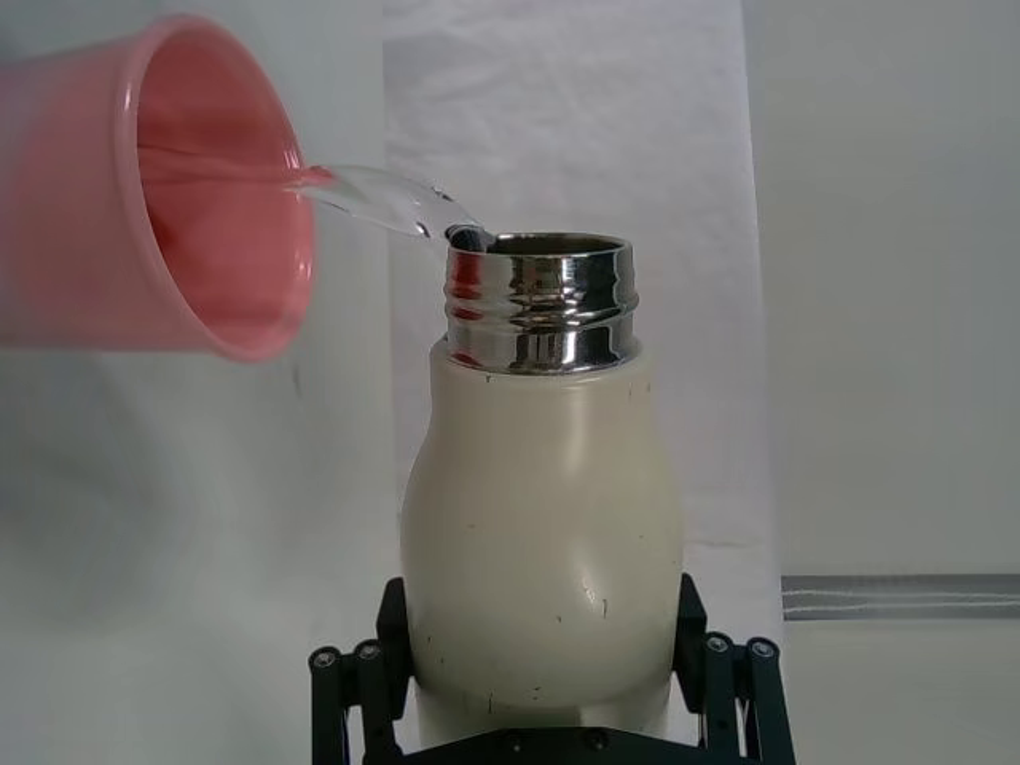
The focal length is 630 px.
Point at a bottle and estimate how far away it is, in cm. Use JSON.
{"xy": [544, 537], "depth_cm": 12.9}
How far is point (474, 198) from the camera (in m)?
0.562
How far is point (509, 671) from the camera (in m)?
0.137
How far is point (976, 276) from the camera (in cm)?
76.8
